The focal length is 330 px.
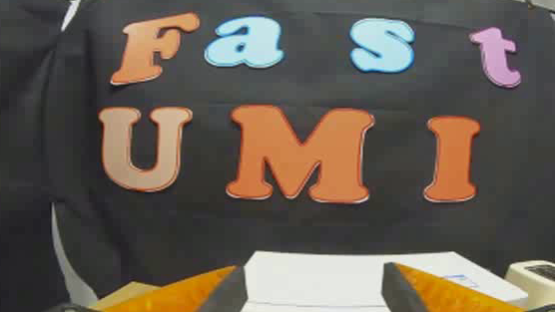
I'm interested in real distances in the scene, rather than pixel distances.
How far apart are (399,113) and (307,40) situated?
0.367 meters

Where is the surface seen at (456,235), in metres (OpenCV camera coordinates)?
(0.481, 0.253, 0.742)

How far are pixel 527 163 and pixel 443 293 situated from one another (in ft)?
2.894

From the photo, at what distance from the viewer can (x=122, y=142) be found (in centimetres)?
88.1

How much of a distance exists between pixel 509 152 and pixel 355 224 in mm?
503

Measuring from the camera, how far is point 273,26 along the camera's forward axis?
2.934 feet

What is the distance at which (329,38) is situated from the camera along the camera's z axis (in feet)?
2.923

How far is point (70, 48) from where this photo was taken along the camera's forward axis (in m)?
0.933

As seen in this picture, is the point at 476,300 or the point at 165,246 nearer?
the point at 476,300

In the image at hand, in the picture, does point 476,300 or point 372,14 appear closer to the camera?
point 476,300

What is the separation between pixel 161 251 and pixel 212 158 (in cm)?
35.6

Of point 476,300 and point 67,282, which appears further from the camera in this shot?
point 67,282

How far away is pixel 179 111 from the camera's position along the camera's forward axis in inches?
34.34

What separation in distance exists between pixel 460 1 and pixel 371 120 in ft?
2.011

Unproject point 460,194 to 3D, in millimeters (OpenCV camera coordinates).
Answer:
(490, 124, 750)

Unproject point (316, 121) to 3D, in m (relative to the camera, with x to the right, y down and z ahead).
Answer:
(0.106, -0.107, 0.851)

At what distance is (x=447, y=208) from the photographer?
0.763 metres

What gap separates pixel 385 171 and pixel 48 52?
4.147 feet

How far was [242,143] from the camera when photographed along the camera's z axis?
2.803ft

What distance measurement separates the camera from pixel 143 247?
87.1cm

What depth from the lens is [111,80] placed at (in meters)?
0.918
